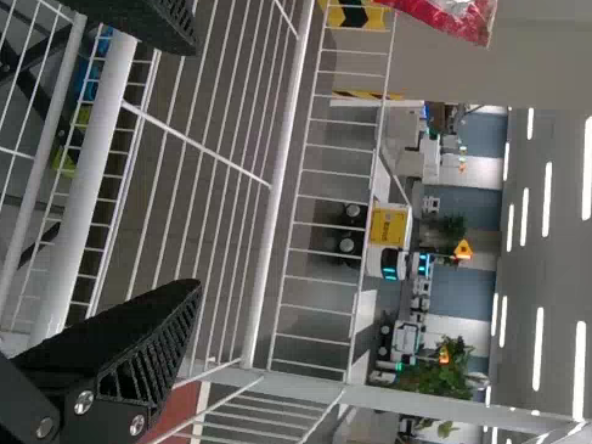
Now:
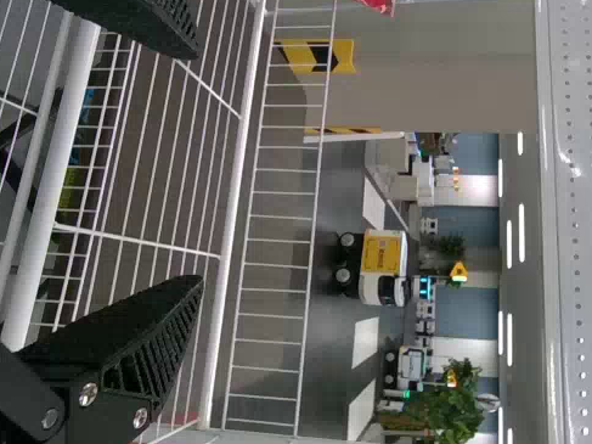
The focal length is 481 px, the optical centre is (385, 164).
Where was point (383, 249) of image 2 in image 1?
[388, 222]
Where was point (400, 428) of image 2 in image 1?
hidden
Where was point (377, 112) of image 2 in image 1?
[400, 78]
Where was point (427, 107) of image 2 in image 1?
[452, 76]
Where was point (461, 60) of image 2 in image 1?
[496, 26]
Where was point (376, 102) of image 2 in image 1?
[400, 67]
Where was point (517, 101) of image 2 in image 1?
[547, 75]
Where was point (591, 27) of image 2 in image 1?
out of view
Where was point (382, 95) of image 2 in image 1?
[408, 59]
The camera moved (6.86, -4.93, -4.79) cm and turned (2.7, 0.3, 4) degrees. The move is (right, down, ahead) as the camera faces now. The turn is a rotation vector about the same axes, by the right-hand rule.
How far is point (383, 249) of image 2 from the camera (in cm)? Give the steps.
Same point in image 1: (388, 222)
Lens distortion: small
Without the rotation = (388, 222) rotated by (-2.7, -0.3, -4) degrees = (390, 245)
Parallax in x = 390 - 383 = 7 px, too small to triangulate
Depth ≈ 478.5 cm
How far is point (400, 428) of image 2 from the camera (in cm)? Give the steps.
Same point in image 1: hidden, so can't triangulate
Depth ≈ 703.4 cm
